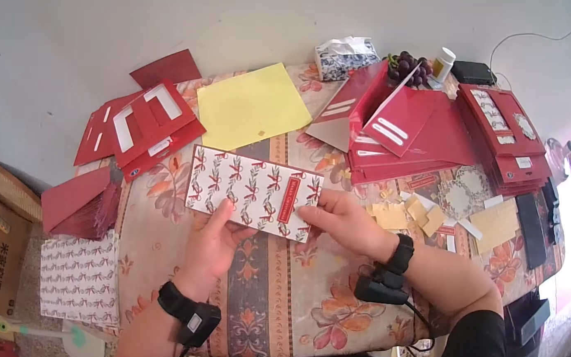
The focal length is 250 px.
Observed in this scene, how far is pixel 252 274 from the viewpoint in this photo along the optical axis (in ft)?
1.17

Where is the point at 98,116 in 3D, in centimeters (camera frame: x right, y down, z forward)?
(-50.6, -17.1, 53.9)

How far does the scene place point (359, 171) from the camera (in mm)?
412

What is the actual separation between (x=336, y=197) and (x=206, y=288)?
0.20 m

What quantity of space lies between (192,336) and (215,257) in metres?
0.11

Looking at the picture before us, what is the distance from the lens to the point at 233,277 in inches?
14.01

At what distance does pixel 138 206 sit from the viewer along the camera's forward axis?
415 millimetres

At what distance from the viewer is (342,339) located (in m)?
0.30

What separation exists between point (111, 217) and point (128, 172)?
98 millimetres

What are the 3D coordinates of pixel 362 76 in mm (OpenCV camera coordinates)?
(167, -213, 492)

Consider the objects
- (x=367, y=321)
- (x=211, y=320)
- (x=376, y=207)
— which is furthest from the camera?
(x=376, y=207)

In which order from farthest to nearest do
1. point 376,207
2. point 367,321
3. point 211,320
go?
1. point 376,207
2. point 367,321
3. point 211,320

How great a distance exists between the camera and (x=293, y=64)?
57.3 centimetres

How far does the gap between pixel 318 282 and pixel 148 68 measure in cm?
59.5

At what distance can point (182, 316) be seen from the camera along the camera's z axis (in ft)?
0.90

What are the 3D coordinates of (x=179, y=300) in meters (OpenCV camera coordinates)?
(-0.133, 0.159, 0.280)

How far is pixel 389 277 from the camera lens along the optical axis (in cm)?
27.5

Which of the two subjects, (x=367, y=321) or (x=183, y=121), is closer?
(x=367, y=321)

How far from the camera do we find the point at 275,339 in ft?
1.01

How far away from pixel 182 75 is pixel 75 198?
375mm

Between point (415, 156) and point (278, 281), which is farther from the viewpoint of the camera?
point (415, 156)

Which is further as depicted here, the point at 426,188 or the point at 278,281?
the point at 426,188

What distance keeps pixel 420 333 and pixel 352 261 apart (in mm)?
167
